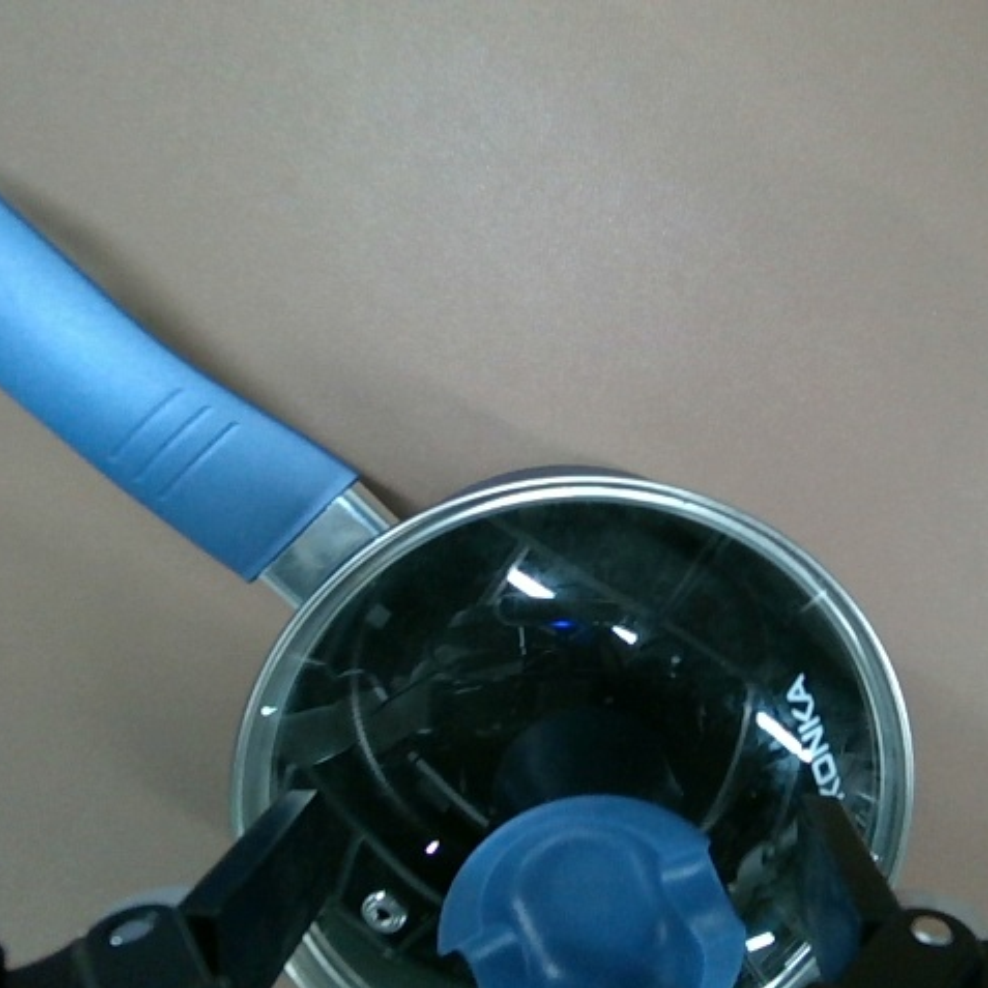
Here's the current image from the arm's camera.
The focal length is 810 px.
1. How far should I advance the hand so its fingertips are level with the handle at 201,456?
1.0 inches
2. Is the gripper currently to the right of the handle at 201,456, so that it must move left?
yes
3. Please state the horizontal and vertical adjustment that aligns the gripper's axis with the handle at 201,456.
left 3.3 inches / up 2.8 inches
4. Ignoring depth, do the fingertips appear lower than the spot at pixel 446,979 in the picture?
no
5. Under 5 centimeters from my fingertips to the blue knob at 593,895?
yes
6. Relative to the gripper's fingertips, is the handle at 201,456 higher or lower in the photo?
higher
